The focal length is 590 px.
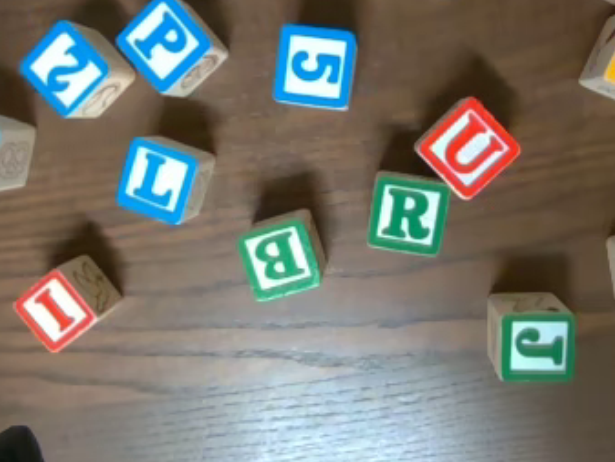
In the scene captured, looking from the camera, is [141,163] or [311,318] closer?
[141,163]

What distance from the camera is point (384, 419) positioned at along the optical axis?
0.955 feet

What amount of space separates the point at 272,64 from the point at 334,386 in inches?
6.13

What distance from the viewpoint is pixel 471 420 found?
28.6 centimetres

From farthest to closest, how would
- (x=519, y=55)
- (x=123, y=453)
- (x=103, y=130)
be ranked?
(x=123, y=453) > (x=103, y=130) > (x=519, y=55)

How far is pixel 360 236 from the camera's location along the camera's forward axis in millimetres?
277

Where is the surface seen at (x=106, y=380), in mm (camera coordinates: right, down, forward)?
(-104, 77, 305)

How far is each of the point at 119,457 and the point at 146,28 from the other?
0.711ft

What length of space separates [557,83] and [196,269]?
18.5 cm

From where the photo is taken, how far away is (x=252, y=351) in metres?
0.293

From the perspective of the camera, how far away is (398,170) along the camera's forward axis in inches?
10.62

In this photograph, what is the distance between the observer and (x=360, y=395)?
29.0 centimetres

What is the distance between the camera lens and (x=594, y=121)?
257mm

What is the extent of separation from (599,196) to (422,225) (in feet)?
0.283

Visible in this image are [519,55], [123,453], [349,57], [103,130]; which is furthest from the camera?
[123,453]

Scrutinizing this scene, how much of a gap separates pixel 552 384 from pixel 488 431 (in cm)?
3.9

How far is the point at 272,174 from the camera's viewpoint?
27.6cm

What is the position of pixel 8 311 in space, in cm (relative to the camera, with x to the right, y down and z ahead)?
(-15.4, 4.1, 30.4)

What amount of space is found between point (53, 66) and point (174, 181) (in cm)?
6.9

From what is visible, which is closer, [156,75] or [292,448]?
[156,75]

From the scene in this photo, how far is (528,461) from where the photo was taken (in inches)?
11.29

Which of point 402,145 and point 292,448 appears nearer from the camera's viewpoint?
point 402,145

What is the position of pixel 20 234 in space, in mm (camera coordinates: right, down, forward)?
(-143, 2, 296)
